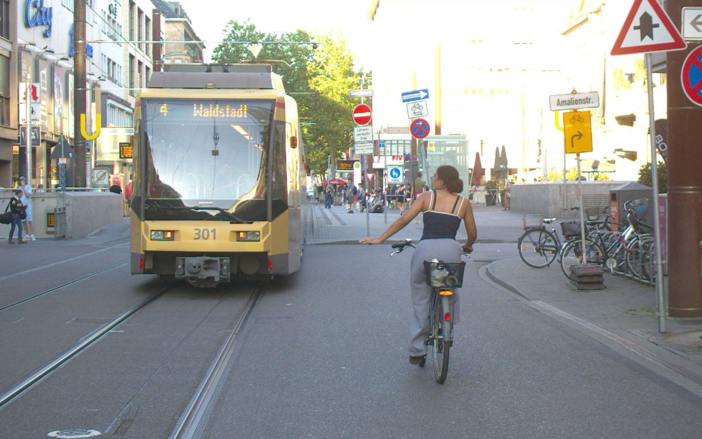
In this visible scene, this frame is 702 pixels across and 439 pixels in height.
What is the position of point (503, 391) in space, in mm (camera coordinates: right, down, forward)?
(1176, 1315, 10959)

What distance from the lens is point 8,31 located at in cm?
6664

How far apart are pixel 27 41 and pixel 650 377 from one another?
6156 centimetres

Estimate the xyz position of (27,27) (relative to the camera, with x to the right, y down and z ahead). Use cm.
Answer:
(-1590, -937, 6982)

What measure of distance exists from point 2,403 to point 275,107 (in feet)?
34.4

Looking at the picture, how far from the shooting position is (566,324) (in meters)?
16.6

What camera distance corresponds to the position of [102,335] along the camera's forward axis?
49.4 ft

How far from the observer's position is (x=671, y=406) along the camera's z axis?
10422 millimetres

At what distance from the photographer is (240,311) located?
59.2ft

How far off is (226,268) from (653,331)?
20.8 feet

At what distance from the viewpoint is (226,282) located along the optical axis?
1921 cm

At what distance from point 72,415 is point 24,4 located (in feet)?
207

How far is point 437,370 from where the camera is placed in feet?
37.5

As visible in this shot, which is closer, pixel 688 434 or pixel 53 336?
pixel 688 434

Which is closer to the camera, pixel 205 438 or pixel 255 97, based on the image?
pixel 205 438

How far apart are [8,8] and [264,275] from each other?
163ft

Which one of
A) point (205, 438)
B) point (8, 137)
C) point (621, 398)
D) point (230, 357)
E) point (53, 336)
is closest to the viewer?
point (205, 438)

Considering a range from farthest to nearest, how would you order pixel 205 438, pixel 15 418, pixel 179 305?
pixel 179 305, pixel 15 418, pixel 205 438

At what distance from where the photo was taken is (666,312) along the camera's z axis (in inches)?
699

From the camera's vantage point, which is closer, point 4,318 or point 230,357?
point 230,357

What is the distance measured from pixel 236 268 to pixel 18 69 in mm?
52018

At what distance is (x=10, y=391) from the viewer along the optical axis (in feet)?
35.7

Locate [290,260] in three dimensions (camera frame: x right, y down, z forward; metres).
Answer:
(-0.86, 0.58, 20.30)
